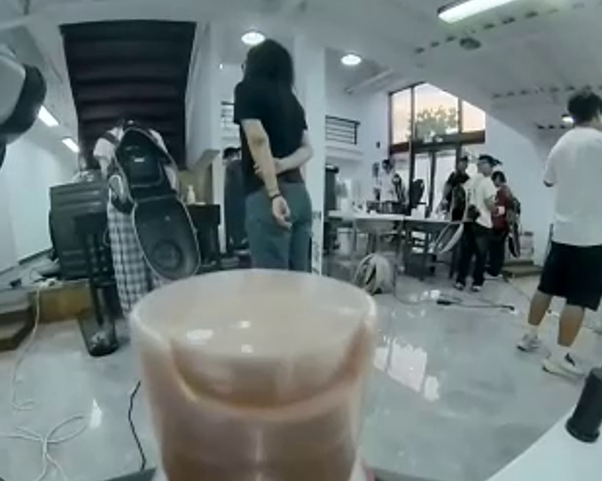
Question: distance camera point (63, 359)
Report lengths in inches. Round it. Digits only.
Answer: 55

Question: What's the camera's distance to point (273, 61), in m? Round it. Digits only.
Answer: 1.32

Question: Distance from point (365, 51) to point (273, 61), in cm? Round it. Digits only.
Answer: 279

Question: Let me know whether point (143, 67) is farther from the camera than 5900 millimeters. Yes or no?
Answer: No.

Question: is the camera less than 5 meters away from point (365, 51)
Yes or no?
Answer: Yes.

